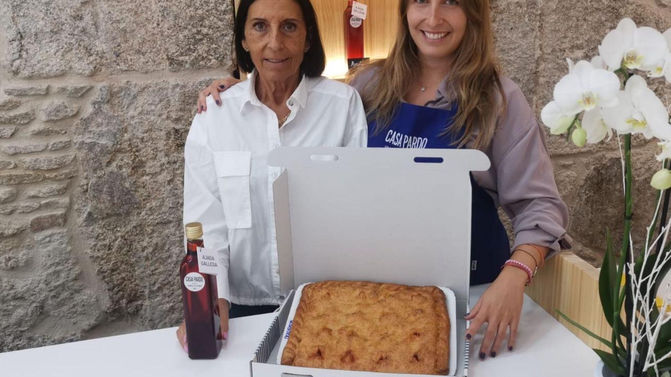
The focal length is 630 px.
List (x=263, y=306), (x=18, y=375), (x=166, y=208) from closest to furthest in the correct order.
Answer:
(x=18, y=375), (x=263, y=306), (x=166, y=208)

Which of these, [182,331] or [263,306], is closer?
[182,331]

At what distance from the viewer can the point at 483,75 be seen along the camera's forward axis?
4.89 ft

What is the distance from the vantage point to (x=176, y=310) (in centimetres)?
223

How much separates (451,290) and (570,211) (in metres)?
1.45

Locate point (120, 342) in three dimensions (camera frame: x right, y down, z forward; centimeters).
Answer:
(-39, 28, 116)

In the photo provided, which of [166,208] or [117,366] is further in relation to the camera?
[166,208]

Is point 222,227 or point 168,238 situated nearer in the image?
point 222,227

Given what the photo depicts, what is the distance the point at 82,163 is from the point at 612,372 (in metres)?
1.71

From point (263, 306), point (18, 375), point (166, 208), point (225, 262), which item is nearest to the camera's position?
point (18, 375)

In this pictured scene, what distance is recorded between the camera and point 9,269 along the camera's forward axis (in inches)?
80.9

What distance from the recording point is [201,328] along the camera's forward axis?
42.4 inches

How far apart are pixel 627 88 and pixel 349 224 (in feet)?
1.91

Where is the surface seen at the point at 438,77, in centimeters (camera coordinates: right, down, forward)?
(26, -28, 158)

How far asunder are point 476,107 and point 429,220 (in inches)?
16.4

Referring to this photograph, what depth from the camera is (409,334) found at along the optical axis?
1.02 meters

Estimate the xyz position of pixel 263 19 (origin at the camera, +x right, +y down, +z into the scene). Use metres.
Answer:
(-0.17, -0.40, 1.48)

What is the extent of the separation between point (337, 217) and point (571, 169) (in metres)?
1.53

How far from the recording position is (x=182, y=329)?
3.72 ft

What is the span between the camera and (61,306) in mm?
2126

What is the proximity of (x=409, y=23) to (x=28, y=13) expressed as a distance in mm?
1186

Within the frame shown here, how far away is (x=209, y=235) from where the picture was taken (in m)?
1.47

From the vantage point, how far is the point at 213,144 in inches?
59.6
